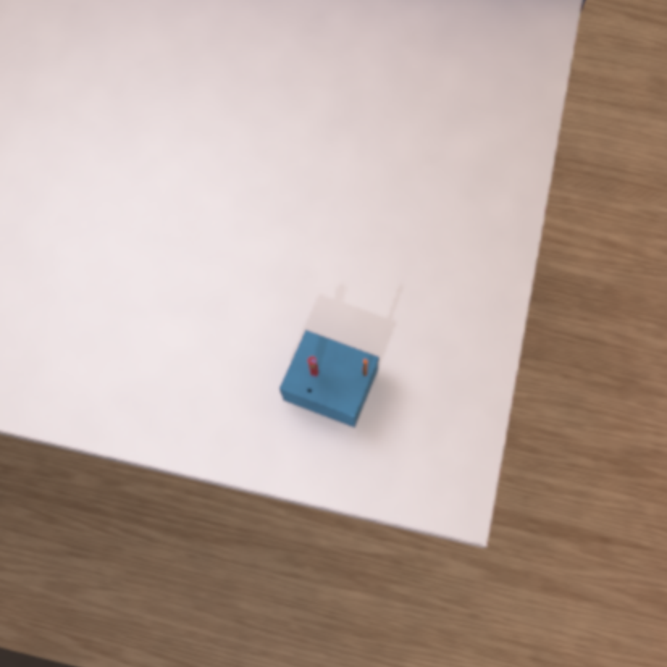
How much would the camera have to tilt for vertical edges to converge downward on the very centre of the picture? 23 degrees
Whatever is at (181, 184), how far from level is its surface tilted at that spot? 0 degrees
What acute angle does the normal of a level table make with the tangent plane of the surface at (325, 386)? 90 degrees
